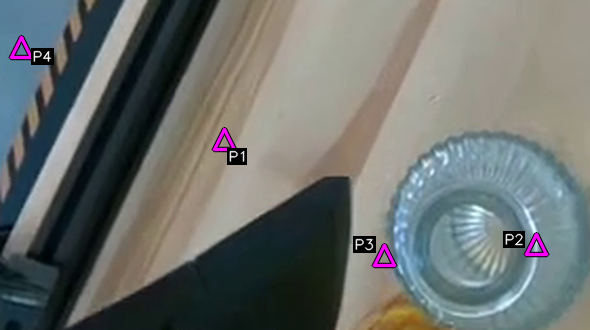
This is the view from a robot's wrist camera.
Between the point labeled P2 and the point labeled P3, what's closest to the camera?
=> The point labeled P2.
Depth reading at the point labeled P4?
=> 147.2 cm.
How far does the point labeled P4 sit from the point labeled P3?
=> 134.1 cm.
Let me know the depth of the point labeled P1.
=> 31.7 cm.
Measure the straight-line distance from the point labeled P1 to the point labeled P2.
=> 19.1 cm.
